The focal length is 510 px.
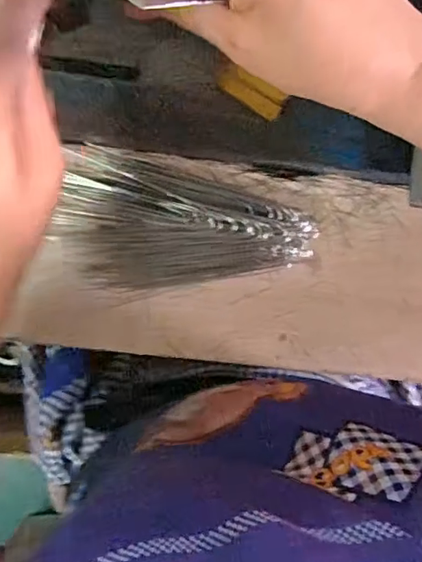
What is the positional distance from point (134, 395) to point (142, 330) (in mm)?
66

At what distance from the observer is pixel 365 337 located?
16.72 inches

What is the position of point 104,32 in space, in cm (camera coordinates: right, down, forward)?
(-7.3, -17.1, 34.1)

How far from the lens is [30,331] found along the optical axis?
38.6cm

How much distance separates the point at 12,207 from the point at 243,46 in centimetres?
11.4

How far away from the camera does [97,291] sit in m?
0.403

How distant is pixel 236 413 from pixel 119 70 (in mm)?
250

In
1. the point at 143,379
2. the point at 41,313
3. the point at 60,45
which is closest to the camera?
the point at 60,45

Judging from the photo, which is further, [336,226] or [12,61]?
[336,226]

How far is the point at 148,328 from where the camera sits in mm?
413

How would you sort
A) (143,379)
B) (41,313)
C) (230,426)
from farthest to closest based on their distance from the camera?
(143,379)
(41,313)
(230,426)

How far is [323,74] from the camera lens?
19.6cm

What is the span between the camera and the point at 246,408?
313mm

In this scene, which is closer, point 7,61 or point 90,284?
point 7,61

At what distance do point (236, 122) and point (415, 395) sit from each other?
11.91 inches

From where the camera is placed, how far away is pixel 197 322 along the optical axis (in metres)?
0.415

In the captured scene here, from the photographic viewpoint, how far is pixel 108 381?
45.3 centimetres

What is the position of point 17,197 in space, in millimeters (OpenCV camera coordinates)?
(-75, -32, 197)

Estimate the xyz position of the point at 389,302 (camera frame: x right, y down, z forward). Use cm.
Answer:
(15.0, 1.8, 42.5)

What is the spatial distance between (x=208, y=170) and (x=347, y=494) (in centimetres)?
26.2

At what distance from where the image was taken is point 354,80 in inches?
7.79

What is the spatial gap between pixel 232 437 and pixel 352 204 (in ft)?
0.723

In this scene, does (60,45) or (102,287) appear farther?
(102,287)
